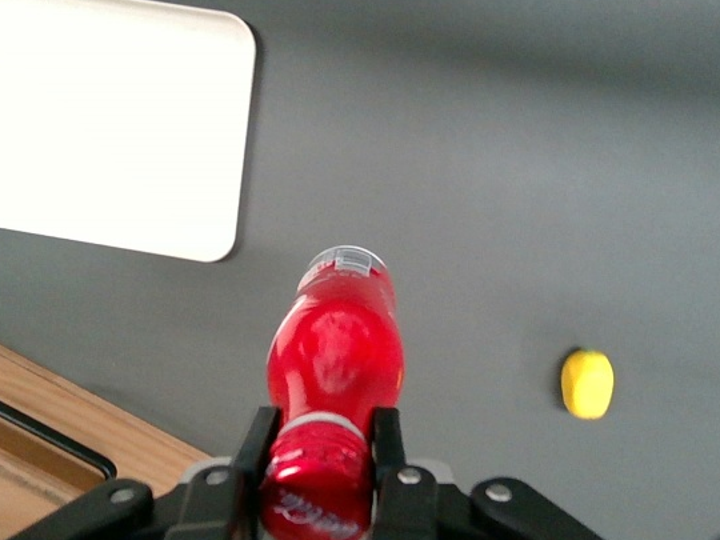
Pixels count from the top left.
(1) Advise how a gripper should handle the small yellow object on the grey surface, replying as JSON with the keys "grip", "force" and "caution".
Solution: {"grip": "close the fingers evenly on opposite sides", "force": "gentle", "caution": "its rounded shape may roll or slip"}
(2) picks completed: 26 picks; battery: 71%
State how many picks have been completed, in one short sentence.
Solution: 26 picks have been completed.
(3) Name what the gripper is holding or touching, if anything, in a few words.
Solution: A red bottle, near its cap
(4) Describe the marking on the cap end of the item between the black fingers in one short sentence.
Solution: It has pale, script-like lettering on a red background.
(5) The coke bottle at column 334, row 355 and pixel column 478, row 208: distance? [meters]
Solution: 0.450
